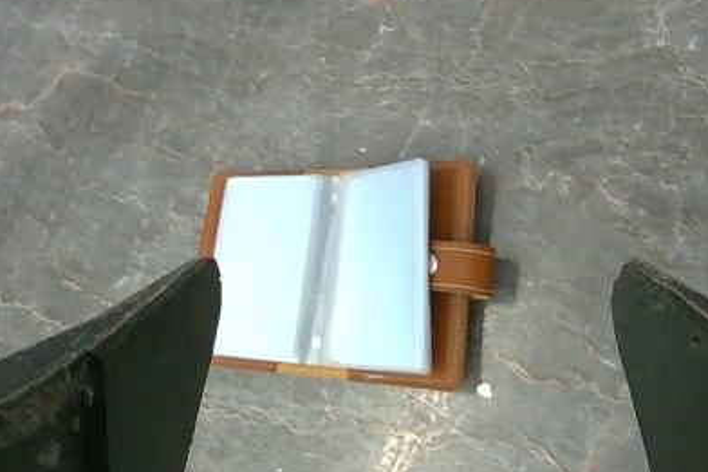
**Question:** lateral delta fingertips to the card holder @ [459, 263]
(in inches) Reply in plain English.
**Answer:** Seen from the wrist camera, the card holder @ [459, 263] is offset from the fingertips by 0.7 inches right.

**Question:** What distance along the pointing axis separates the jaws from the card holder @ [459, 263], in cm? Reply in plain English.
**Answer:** In the pointing direction, the distance still to close between the jaws and the card holder @ [459, 263] is 8.9 centimeters.

